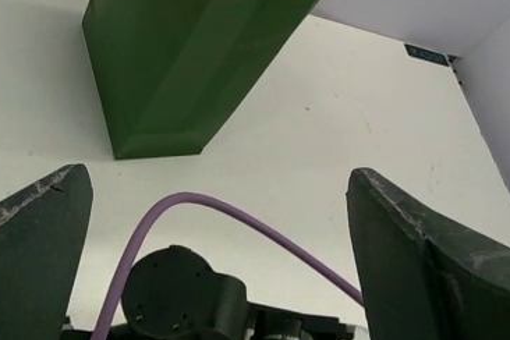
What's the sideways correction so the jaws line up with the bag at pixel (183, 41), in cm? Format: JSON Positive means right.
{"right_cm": -4.4}
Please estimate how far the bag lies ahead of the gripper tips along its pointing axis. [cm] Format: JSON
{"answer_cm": 28.2}
